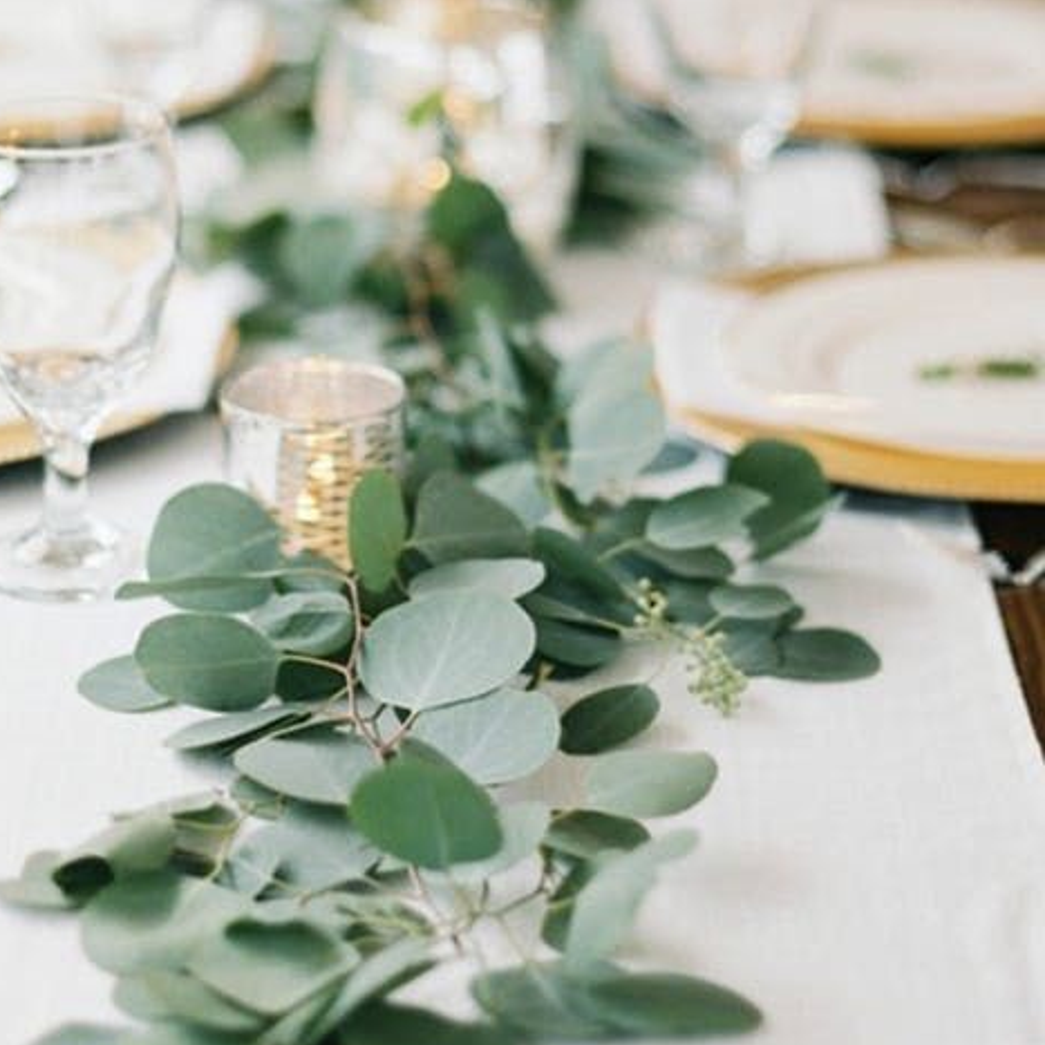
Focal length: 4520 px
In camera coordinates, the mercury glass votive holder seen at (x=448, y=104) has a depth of 75 in.
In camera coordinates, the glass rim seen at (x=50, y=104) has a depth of 62 in.
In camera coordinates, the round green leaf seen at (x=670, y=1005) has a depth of 50 in.
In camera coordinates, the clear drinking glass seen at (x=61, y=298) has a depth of 60 in.
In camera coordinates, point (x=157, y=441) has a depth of 67 in.
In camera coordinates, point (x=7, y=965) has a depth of 51 in.
